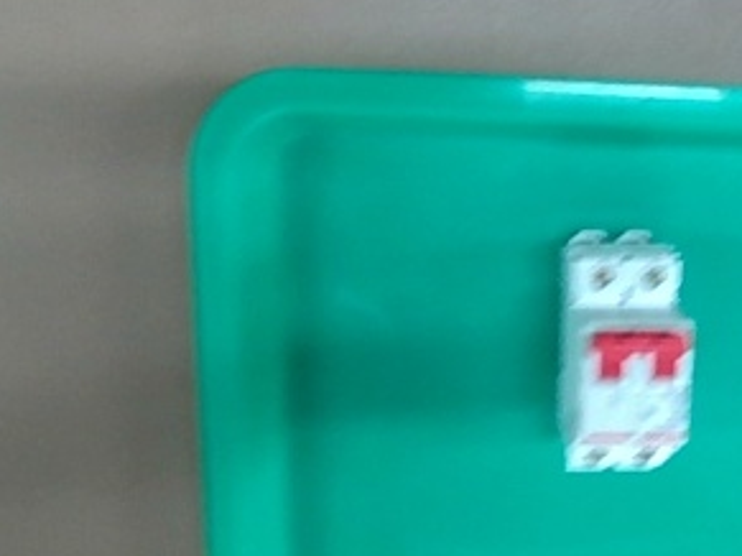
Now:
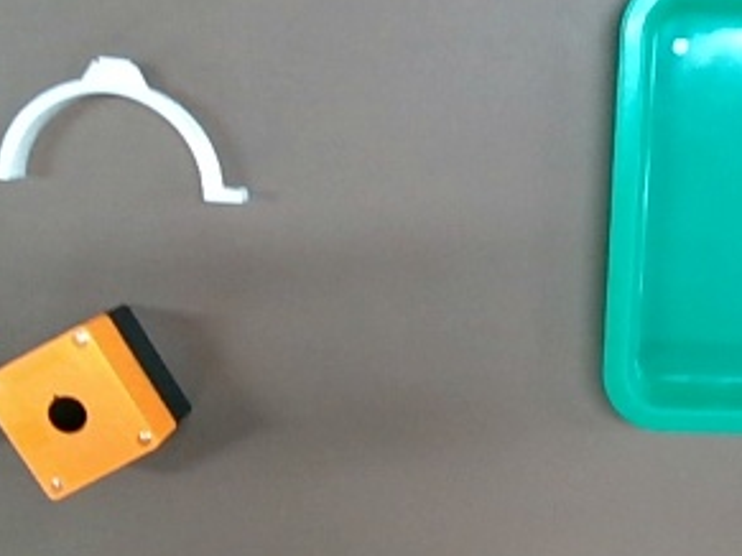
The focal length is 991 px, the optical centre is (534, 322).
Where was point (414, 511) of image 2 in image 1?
out of view
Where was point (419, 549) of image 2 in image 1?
out of view
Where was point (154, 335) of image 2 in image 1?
out of view
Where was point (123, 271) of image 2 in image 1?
out of view
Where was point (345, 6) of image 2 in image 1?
out of view
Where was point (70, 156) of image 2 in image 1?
out of view
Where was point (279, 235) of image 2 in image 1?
out of view
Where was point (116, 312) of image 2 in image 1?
out of view
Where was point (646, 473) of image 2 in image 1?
out of view
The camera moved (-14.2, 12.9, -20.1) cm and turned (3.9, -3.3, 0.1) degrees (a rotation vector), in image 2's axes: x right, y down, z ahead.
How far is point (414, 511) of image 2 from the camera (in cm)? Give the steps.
Same point in image 1: out of view, so can't triangulate
Depth: about 62.2 cm
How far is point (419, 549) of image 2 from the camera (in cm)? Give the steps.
Same point in image 1: out of view, so can't triangulate
Depth: about 62.8 cm
